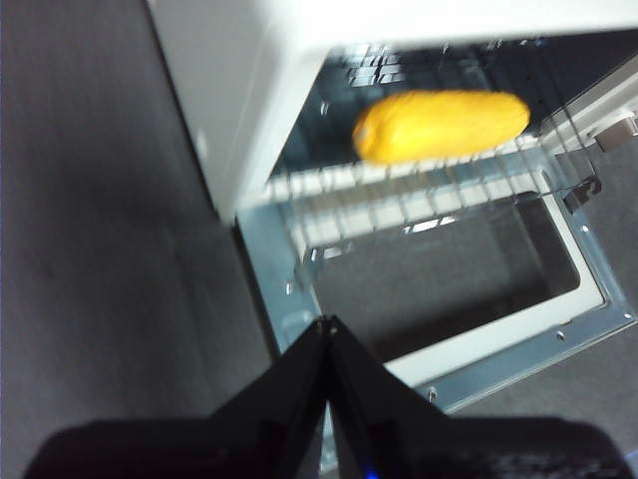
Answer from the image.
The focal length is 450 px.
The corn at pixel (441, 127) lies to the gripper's right.
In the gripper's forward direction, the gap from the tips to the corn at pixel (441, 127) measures 0.168 m.
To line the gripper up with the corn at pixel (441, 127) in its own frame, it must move 0.040 m up.
